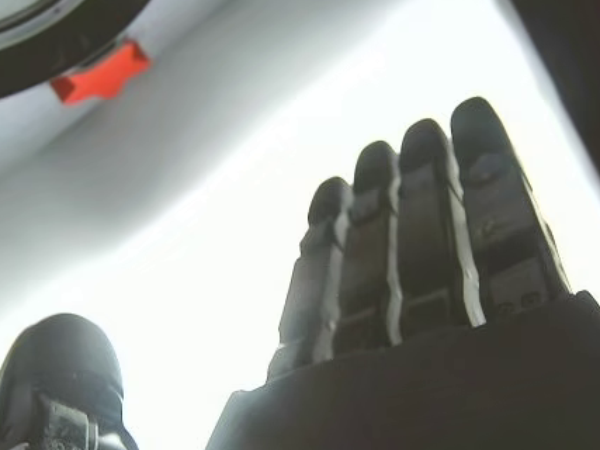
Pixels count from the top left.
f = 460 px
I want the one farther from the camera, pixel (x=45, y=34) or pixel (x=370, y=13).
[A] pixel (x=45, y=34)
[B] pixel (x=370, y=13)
[B]
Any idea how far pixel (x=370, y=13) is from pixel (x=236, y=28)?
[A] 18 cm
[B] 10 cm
[B]
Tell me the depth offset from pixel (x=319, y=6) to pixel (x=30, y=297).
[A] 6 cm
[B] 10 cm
[A]
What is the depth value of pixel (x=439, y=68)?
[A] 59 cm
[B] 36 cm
[B]
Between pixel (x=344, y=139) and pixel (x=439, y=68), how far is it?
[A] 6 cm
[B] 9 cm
[B]
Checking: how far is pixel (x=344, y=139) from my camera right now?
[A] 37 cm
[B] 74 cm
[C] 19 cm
[A]
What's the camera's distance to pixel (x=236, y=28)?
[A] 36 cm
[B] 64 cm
[A]
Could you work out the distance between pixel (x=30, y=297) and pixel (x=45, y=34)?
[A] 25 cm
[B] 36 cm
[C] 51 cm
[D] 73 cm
[A]
